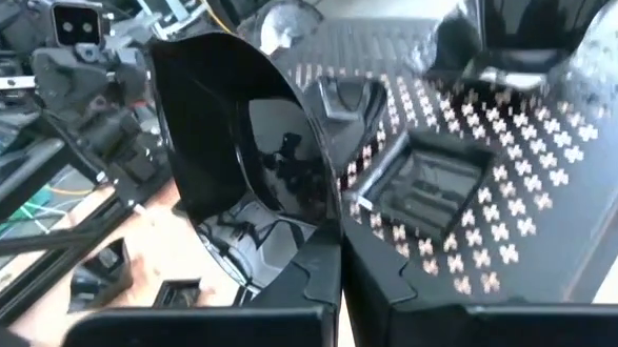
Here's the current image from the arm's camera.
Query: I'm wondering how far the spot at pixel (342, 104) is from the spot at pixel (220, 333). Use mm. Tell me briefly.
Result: My estimate is 216 mm.
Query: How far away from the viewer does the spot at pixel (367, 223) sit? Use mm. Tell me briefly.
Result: Its depth is about 191 mm.
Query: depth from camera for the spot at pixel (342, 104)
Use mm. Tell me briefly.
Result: Estimated at 239 mm.
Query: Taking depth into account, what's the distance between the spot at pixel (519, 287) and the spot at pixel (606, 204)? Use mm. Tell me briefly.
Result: roughly 55 mm
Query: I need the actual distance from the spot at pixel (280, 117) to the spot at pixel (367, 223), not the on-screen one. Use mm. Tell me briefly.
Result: About 96 mm, straight-line.
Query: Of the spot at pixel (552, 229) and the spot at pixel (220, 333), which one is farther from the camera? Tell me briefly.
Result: Probably the spot at pixel (552, 229).
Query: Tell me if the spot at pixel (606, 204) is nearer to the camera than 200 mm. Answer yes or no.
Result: yes
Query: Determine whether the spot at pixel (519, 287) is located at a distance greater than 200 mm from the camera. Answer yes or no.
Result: no
